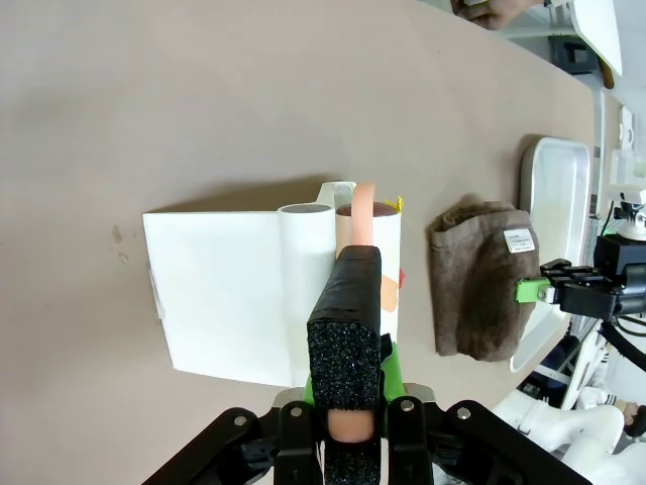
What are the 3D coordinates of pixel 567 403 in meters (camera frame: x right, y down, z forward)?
(1.450, 0.923, 1.704)

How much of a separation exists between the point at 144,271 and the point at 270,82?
141 mm

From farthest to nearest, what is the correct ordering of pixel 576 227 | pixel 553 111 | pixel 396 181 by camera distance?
pixel 576 227, pixel 553 111, pixel 396 181

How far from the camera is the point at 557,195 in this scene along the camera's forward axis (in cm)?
52.9

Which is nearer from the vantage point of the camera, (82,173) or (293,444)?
(293,444)

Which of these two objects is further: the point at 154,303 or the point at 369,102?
the point at 369,102

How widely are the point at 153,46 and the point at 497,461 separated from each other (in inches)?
9.47

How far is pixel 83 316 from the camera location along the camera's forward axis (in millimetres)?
182

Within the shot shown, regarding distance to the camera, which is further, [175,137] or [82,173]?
[175,137]

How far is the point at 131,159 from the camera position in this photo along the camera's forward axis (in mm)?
182

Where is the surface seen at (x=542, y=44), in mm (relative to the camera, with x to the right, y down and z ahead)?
(1768, -1639, 2270)

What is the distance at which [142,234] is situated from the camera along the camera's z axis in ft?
0.64

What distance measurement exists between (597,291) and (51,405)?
45.1cm

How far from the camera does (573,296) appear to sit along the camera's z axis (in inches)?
11.61

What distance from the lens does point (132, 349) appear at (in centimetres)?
20.3

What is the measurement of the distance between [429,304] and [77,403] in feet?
1.08

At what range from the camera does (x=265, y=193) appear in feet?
0.77

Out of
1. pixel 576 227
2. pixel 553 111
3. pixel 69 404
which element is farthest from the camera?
pixel 576 227

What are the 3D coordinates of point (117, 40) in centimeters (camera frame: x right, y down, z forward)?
(-11.5, -11.5, 15.9)

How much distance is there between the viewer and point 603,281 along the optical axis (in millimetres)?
304

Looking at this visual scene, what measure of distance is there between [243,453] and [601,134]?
5.991 feet

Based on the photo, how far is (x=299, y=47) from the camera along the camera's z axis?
8.81 inches

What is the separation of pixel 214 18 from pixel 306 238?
15.1 centimetres
